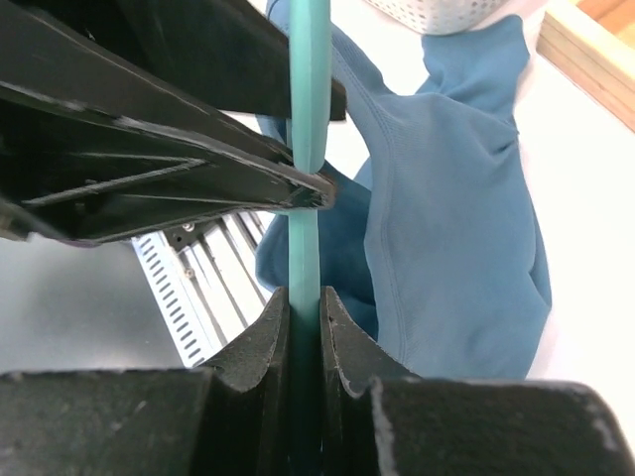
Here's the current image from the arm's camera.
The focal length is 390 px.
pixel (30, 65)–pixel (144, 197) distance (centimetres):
5
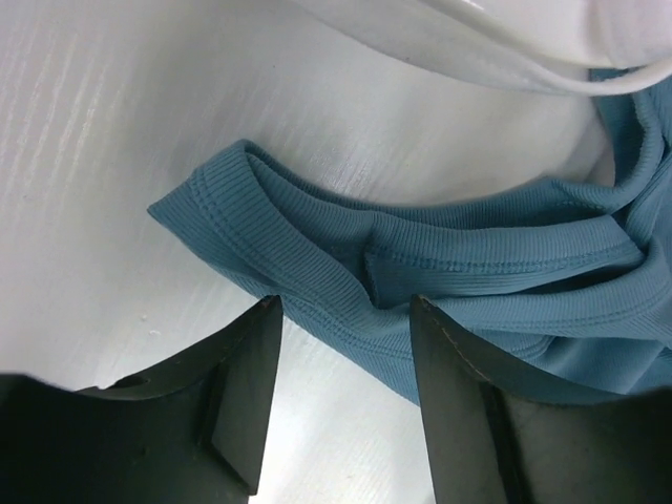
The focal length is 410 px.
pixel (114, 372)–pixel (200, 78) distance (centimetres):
12
